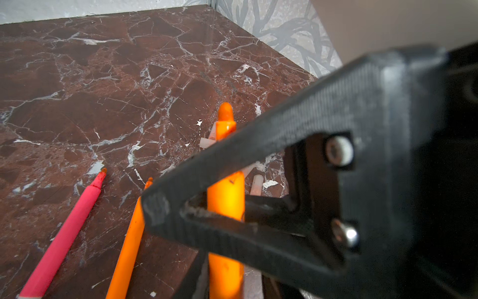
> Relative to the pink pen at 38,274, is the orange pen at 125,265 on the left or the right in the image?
Right
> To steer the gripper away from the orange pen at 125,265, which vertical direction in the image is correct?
Up
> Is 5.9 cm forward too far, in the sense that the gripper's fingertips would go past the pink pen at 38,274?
Yes
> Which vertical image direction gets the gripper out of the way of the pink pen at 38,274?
Up
